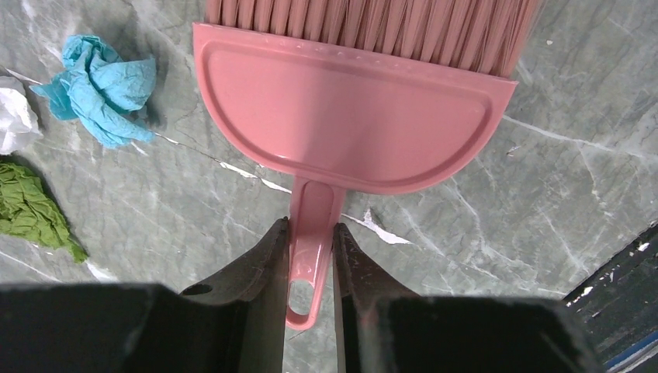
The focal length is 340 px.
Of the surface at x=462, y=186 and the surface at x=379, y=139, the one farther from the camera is the surface at x=462, y=186.
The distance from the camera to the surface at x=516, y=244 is 0.18m.
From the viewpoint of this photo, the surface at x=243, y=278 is 0.08m away.
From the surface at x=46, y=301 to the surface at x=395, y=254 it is 0.17m.
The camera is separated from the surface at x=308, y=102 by 0.13m.
